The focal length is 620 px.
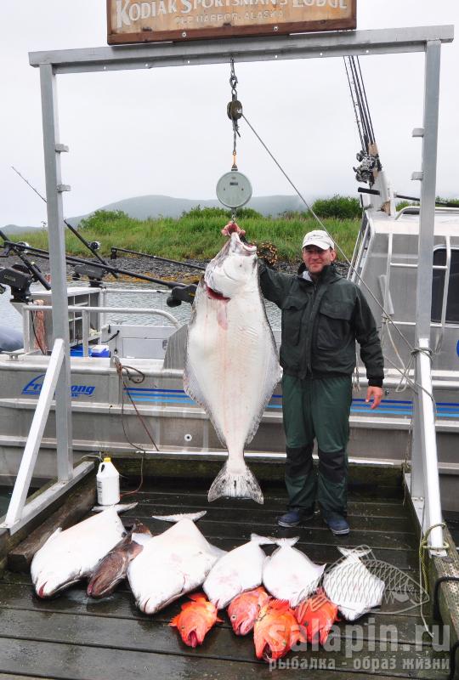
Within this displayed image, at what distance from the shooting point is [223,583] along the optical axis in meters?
3.15

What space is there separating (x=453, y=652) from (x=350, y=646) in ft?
1.50

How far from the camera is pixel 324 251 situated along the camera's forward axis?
3877 millimetres

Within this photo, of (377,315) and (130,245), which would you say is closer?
(377,315)

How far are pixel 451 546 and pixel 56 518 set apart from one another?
240 cm

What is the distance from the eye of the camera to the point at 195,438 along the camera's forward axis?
19.4 ft

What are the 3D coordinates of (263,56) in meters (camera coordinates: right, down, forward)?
(0.21, -1.78, 3.88)

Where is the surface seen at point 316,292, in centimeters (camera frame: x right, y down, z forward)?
(55, -30, 390)

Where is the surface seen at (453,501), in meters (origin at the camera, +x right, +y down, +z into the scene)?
(2.12, 1.52, 5.82)

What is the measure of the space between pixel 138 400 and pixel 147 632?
10.6 feet

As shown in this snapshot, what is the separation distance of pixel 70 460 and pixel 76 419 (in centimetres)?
181

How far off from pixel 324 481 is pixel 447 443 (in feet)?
7.25

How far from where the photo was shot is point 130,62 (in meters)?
4.02

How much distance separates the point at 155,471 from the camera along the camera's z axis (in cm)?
480

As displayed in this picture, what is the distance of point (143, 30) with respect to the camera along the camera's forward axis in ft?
12.7

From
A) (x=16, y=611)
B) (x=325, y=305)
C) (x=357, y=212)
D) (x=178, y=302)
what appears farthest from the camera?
(x=357, y=212)

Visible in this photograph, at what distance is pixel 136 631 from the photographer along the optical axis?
2.92 metres

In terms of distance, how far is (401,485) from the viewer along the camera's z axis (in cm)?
455

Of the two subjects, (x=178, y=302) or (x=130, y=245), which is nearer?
(x=178, y=302)

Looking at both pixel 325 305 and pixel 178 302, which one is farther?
pixel 178 302

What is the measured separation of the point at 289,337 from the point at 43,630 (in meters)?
2.15

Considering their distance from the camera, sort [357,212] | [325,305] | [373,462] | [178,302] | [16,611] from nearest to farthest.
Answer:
[16,611]
[325,305]
[373,462]
[178,302]
[357,212]

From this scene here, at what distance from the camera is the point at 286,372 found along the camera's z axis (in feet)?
13.2
